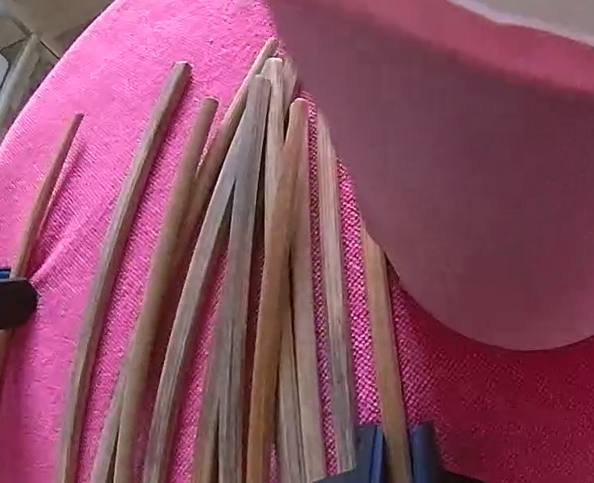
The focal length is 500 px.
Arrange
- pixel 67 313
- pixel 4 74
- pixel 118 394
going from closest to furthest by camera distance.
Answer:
pixel 118 394
pixel 67 313
pixel 4 74

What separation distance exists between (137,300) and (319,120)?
8.0cm

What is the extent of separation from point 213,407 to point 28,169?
0.15m

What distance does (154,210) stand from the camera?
162 mm

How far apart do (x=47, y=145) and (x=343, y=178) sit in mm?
145

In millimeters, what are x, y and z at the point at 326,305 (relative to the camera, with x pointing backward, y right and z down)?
(-131, 8, 17)

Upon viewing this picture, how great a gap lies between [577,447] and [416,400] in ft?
0.14

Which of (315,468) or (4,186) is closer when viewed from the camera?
(315,468)

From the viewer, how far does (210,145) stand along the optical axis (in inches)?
6.38

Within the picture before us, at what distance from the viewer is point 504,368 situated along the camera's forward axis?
108mm

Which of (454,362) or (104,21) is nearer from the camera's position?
(454,362)

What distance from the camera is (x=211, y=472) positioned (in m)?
0.12

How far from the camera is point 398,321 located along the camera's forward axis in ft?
0.40

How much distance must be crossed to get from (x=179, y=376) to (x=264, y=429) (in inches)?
1.20

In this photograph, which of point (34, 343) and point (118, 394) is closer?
point (118, 394)

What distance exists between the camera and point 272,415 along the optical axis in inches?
4.85

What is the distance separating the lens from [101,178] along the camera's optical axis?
17.9 cm

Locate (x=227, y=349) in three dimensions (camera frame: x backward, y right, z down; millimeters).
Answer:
(-131, -19, 29)

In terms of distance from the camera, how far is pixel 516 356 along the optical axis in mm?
108

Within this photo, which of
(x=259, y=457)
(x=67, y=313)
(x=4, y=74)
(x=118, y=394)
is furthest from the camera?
(x=4, y=74)

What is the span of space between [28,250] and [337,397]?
0.447 ft

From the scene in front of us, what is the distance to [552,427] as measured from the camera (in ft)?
0.33

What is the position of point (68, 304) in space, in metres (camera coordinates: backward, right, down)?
(-0.163, -0.083, 0.019)
